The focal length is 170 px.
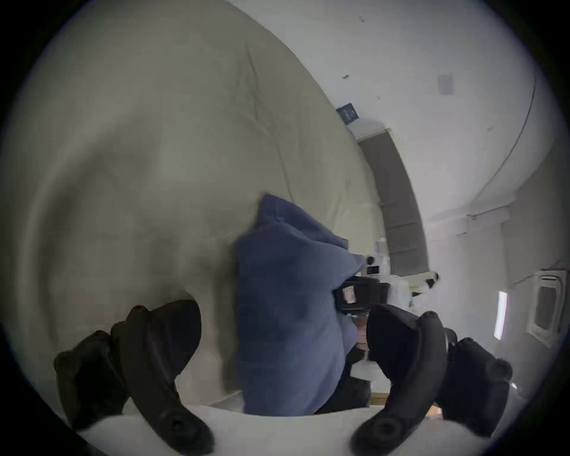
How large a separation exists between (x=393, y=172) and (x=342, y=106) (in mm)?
622

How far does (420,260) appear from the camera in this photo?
0.83 meters

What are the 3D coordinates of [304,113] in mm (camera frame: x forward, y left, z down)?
(326, -43, -264)

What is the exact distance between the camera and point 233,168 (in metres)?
0.14

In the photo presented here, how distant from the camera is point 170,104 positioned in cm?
9.1

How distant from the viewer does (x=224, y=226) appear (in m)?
0.12

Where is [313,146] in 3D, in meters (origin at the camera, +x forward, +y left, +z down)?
(0.319, -0.059, -0.170)

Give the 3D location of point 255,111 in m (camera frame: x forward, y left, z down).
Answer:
(0.181, 0.038, -0.151)

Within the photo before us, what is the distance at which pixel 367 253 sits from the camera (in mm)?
563

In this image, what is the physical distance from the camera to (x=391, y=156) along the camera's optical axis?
1.05 metres

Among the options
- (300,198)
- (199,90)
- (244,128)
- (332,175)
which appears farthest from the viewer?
(332,175)

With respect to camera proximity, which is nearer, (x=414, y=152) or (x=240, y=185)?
(x=240, y=185)

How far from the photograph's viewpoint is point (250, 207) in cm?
14.9

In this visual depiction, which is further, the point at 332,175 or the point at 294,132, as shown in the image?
the point at 332,175

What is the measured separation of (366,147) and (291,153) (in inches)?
50.62

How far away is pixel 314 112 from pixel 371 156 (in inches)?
38.26

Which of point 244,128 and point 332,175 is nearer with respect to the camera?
point 244,128

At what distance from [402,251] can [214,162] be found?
1.13 metres

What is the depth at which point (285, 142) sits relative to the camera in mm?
225

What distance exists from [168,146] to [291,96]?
1.055 feet

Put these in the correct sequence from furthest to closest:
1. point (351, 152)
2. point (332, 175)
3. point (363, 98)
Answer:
point (363, 98), point (351, 152), point (332, 175)

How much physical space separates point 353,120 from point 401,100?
451mm

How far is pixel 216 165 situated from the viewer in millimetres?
125
